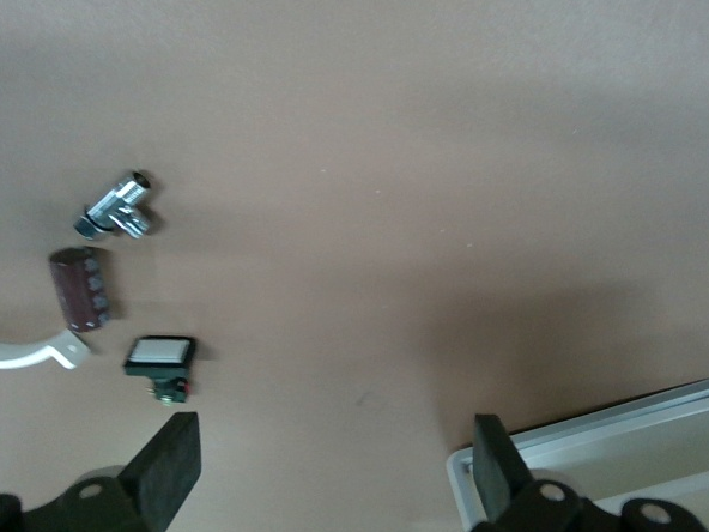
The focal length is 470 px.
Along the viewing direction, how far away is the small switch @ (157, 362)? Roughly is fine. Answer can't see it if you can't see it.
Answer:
15 inches
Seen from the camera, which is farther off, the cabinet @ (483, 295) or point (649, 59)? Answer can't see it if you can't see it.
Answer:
can't see it
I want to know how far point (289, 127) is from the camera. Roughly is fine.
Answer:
13 inches
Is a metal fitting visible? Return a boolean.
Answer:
true
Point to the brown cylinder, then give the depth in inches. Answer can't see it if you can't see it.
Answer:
(78, 290), 14 inches
